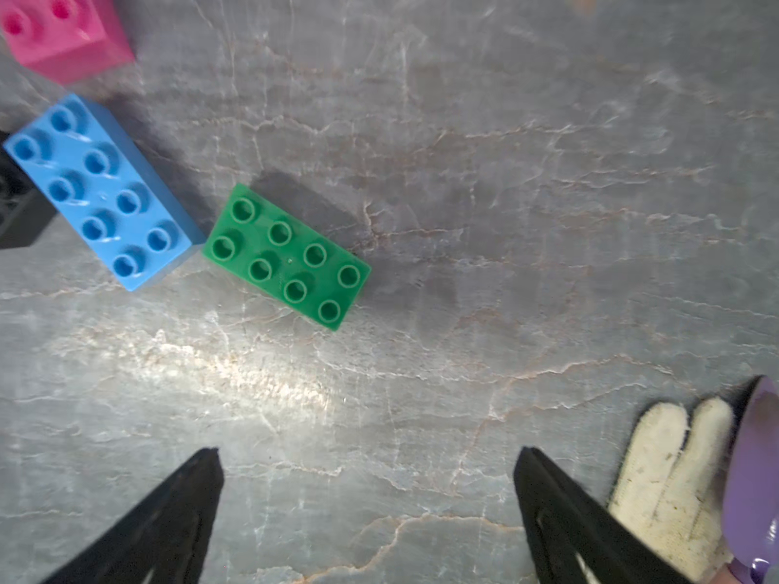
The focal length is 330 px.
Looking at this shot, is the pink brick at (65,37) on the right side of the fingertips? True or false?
false
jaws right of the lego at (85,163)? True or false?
true
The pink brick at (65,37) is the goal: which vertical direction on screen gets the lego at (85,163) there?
up
